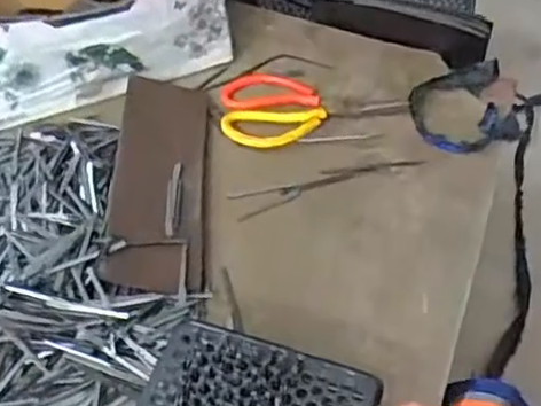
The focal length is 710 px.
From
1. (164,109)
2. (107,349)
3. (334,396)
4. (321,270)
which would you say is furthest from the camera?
(164,109)

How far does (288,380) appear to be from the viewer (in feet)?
1.50

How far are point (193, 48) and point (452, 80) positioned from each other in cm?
27.5

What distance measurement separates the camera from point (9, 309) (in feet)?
1.84

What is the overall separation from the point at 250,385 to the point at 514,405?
8.35 inches

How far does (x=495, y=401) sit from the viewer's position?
523 mm

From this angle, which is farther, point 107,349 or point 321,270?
point 321,270

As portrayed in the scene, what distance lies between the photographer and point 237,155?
70.3 centimetres

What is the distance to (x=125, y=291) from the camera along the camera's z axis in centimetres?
57.4

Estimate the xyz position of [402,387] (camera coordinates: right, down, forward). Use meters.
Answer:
(0.104, 0.145, 0.545)

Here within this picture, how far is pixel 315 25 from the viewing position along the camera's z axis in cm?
84.1

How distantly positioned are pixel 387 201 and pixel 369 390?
229 millimetres

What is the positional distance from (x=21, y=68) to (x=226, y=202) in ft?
0.83

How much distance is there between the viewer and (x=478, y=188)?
65.9 cm

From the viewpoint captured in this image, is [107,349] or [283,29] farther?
[283,29]

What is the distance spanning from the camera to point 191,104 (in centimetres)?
74.4

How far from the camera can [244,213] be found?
0.66 m

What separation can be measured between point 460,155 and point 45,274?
15.63 inches

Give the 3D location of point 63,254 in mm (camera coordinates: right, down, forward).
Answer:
(-175, 44, 595)

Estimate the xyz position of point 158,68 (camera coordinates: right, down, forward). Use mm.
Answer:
(-120, -143, 767)

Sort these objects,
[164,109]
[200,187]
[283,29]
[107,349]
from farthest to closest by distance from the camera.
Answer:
[283,29], [164,109], [200,187], [107,349]

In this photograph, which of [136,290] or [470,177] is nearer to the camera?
[136,290]

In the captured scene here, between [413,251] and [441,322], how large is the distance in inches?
2.84
